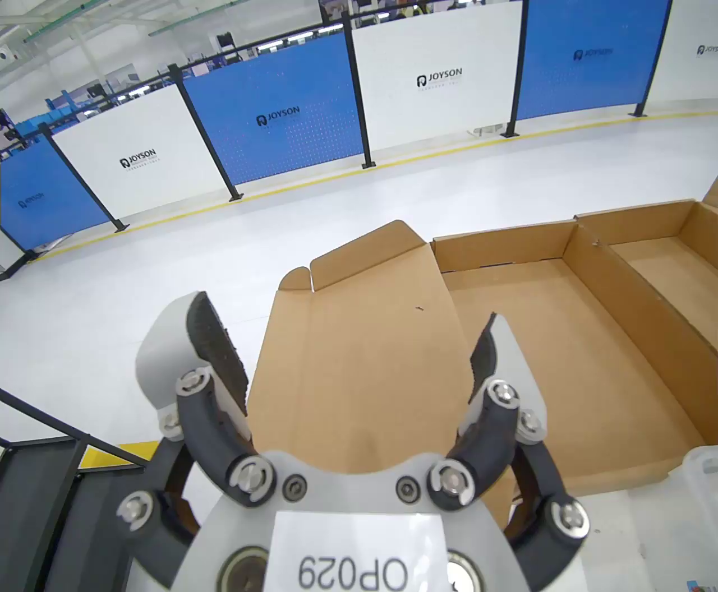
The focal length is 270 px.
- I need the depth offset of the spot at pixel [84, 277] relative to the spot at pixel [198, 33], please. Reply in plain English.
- My estimate is -2.3 ft.
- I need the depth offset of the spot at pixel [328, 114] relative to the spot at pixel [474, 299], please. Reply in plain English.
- My estimate is 6.5 ft.
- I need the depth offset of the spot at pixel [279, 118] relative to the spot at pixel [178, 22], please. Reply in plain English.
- My estimate is -1.6 ft.
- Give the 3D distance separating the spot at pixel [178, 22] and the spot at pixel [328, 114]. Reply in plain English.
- Roughly 8.3 ft.
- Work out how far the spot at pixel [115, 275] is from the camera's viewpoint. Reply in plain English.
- Estimated at 7.1 ft.
